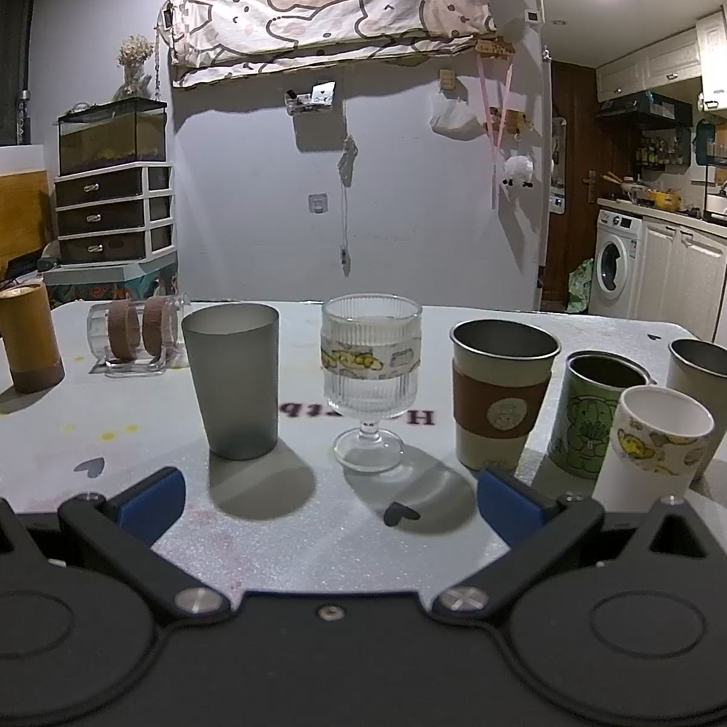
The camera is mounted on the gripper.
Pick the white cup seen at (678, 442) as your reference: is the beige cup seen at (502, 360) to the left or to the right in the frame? Left
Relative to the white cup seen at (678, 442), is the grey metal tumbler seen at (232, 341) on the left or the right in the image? Left
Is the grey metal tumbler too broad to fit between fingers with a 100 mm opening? No
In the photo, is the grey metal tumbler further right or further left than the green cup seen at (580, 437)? Left
